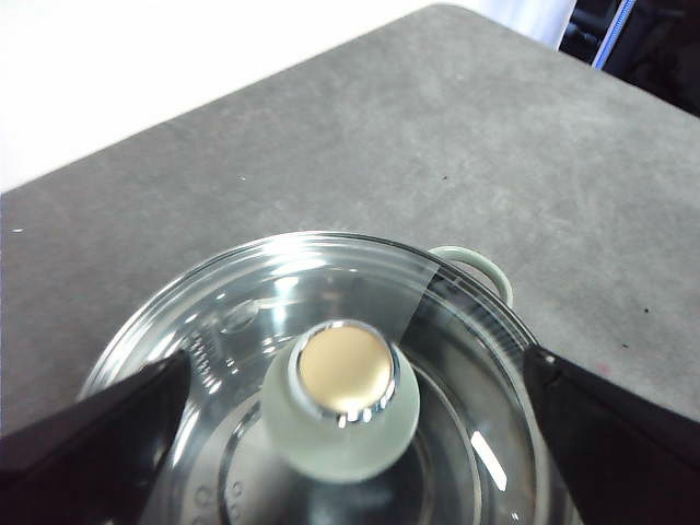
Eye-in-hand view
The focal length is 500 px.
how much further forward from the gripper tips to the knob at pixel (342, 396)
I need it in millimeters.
Roughly 51 millimeters ahead of the tips.
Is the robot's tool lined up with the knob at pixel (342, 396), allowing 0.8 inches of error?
No.
